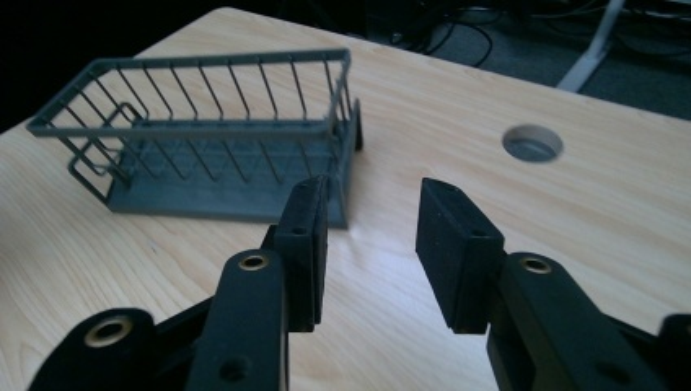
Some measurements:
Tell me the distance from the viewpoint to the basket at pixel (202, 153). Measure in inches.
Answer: 13 inches.
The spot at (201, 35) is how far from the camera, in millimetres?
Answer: Close to 538 millimetres.
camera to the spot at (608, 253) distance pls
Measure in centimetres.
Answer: I'd say 24 centimetres.
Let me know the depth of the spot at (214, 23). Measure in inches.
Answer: Approximately 22 inches.
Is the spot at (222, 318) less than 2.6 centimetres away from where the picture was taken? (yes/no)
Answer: no
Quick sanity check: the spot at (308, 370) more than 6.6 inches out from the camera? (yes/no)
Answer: yes
